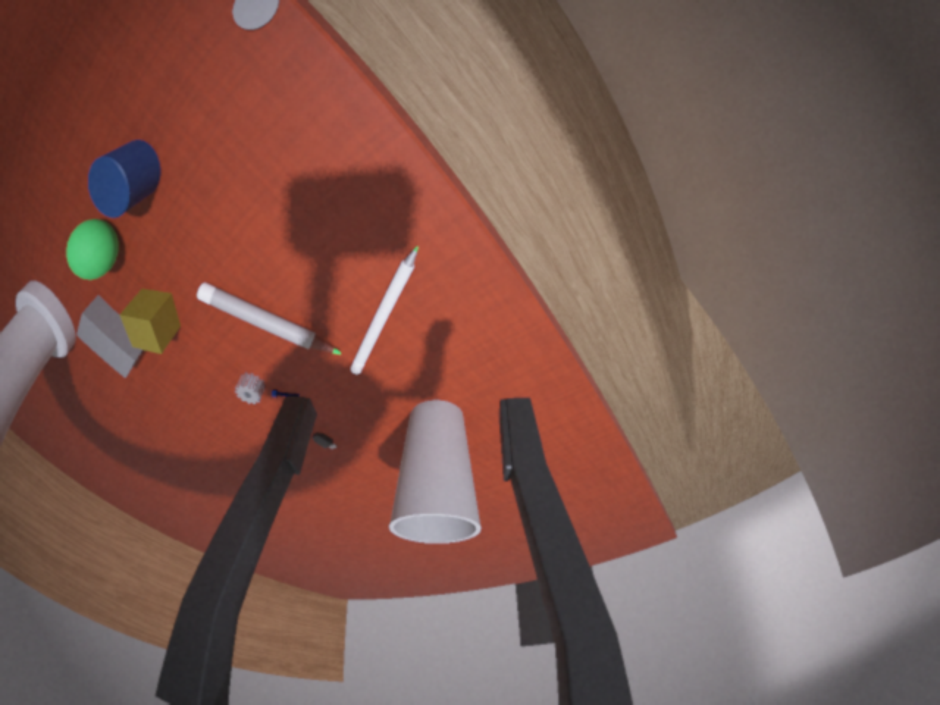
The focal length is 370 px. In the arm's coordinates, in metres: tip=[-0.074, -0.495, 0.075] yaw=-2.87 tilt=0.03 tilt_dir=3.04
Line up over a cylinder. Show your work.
Cylinder: at (124, 178)
Spot straight below the gripper: (421, 250)
Offset right in the picture ≈ -0.161 m
Offset up in the picture ≈ 0.086 m
Picture right, in the arm's axes = (cos(yaw), sin(yaw)) = (cos(-2.87), sin(-2.87)) = (-0.963, -0.268)
Picture up, in the arm's axes = (-sin(yaw), cos(yaw)) = (0.268, -0.963)
Move = offset right · picture right + offset up · picture up = -0.161 · (-0.963, -0.268) + 0.086 · (0.268, -0.963) = (0.178, -0.040) m
Target = tip + move = (-0.074, -0.495) + (0.178, -0.040) = (0.104, -0.535) m
Length of the move = √(0.178² + (-0.040)²) = 0.182 m
Lined up already (within 0.02 m)? 0.182 ≥ 0.02, so no
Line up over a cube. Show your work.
Cube: at (150, 320)
Spot straight below the gripper: (421, 250)
Offset right in the picture ≈ -0.196 m
Offset up in the picture ≈ -0.014 m
Picture right, in the arm's axes = (cos(yaw), sin(yaw)) = (cos(-2.87), sin(-2.87)) = (-0.963, -0.268)
Picture up, in the arm's axes = (-sin(yaw), cos(yaw)) = (0.268, -0.963)
Move = offset right · picture right + offset up · picture up = -0.196 · (-0.963, -0.268) + (-0.014) · (0.268, -0.963) = (0.185, 0.066) m
Target = tip + move = (-0.074, -0.495) + (0.185, 0.066) = (0.111, -0.429) m
Length of the move = √(0.185² + 0.066²) = 0.196 m
Lined up already (within 0.02 m)? 0.196 ≥ 0.02, so no
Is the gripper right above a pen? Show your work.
Pen: at (384, 310)
Spot straight below the gripper: (421, 250)
Offset right in the picture ≈ -0.027 m
Offset up in the picture ≈ -0.037 m
Picture right, in the arm's axes = (cos(yaw), sin(yaw)) = (cos(-2.87), sin(-2.87)) = (-0.963, -0.268)
Picture up, in the arm's axes = (-sin(yaw), cos(yaw)) = (0.268, -0.963)
Move = offset right · picture right + offset up · picture up = -0.027 · (-0.963, -0.268) + (-0.037) · (0.268, -0.963) = (0.016, 0.043) m
Target = tip + move = (-0.074, -0.495) + (0.016, 0.043) = (-0.058, -0.452) m
Length of the move = √(0.016² + 0.043²) = 0.046 m
Lined up (within 0.02 m)? 0.046 ≥ 0.02, so no
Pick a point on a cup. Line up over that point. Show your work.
Cup: at (435, 478)
Spot straight below the gripper: (421, 250)
Offset right in the picture ≈ 0.001 m
Offset up in the picture ≈ -0.130 m
Picture right, in the arm's axes = (cos(yaw), sin(yaw)) = (cos(-2.87), sin(-2.87)) = (-0.963, -0.268)
Picture up, in the arm's axes = (-sin(yaw), cos(yaw)) = (0.268, -0.963)
Move = offset right · picture right + offset up · picture up = 0.001 · (-0.963, -0.268) + (-0.130) · (0.268, -0.963) = (-0.036, 0.125) m
Target = tip + move = (-0.074, -0.495) + (-0.036, 0.125) = (-0.110, -0.370) m
Length of the move = √((-0.036)² + 0.125²) = 0.130 m
Lined up already (within 0.02 m)? 0.130 ≥ 0.02, so no
